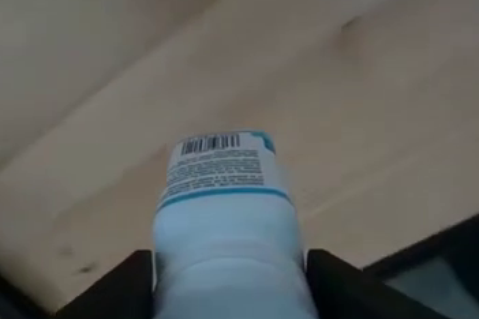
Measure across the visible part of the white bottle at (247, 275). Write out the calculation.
True size ≈ 3.1 cm
Edges: (156, 272), (304, 278)
Size in the image = √((304 - 156)² + (278 - 272)²) = 148 px
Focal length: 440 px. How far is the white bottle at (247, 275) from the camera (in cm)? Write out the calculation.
Distance = focal length × true size / size in the image = 440 × 3.1 / 148 = 9.2 cm
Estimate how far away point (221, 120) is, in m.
0.257
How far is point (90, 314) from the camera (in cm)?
7.1
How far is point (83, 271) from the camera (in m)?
0.329
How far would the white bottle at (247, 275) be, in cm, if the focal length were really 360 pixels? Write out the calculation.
Distance = focal length × true size / size in the image = 360 × 3.1 / 148 = 7.5 cm
